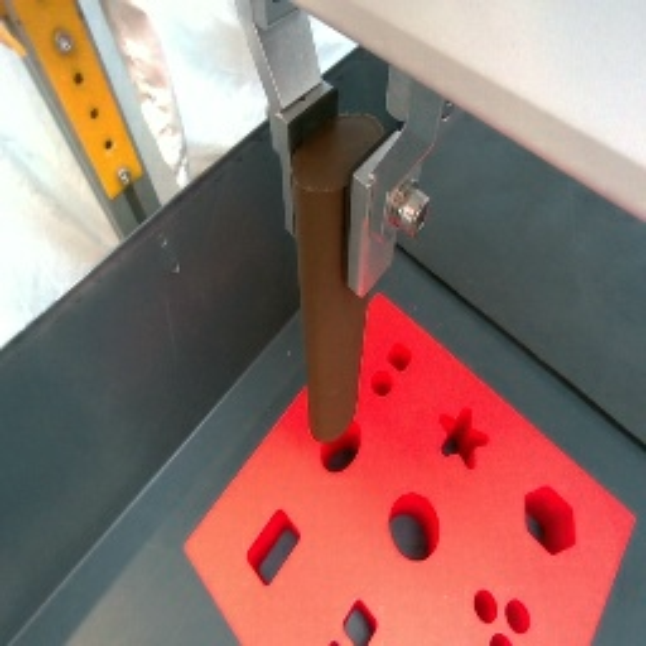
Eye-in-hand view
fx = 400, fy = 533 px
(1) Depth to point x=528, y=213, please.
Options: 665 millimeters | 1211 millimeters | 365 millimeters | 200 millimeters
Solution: 365 millimeters
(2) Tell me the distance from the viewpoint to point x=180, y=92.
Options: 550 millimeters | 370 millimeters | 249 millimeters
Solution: 370 millimeters
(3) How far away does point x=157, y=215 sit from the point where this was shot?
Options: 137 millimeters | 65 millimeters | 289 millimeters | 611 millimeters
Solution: 289 millimeters
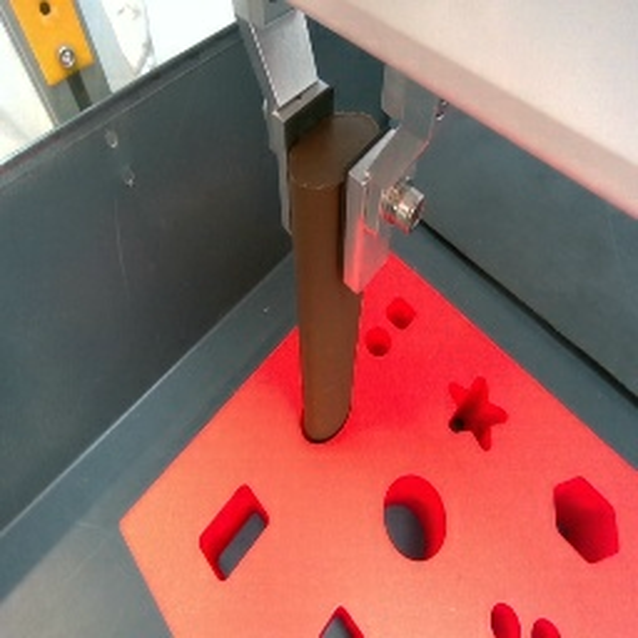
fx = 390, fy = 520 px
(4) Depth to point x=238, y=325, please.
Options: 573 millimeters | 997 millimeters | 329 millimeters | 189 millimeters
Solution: 329 millimeters
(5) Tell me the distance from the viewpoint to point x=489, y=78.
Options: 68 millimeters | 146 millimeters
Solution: 68 millimeters
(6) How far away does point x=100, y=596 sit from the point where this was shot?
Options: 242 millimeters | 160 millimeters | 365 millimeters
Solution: 242 millimeters
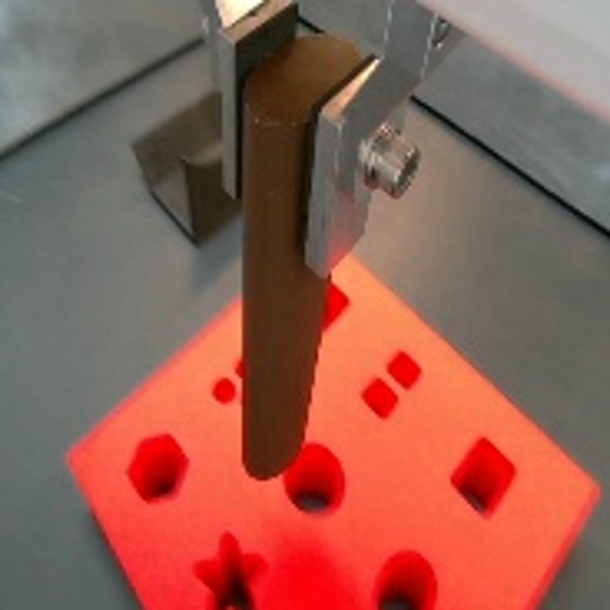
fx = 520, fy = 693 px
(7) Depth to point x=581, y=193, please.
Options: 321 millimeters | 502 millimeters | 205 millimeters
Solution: 502 millimeters
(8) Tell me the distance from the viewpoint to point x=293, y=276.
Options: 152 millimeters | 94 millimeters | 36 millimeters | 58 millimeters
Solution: 152 millimeters
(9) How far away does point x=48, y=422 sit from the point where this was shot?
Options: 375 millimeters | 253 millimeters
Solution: 375 millimeters
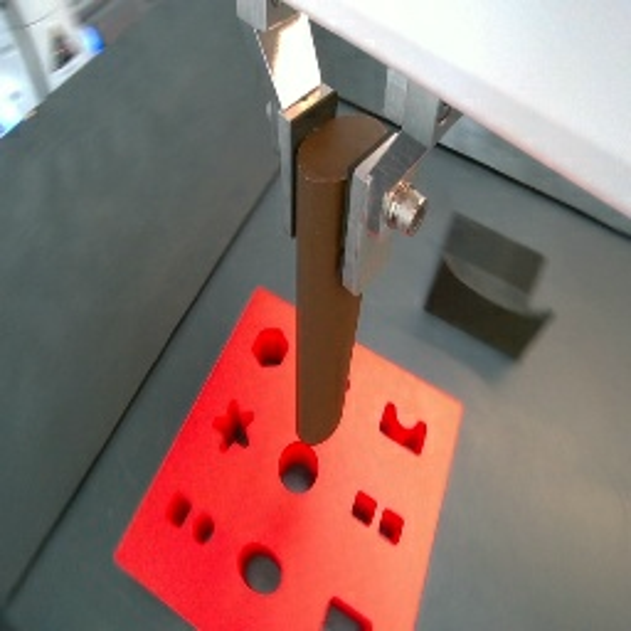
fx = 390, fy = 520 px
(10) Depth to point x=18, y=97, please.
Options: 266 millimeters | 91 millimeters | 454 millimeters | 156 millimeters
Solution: 454 millimeters
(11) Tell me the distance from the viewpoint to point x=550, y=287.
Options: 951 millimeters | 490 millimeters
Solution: 490 millimeters
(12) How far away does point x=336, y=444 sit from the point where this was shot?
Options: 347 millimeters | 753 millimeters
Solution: 347 millimeters
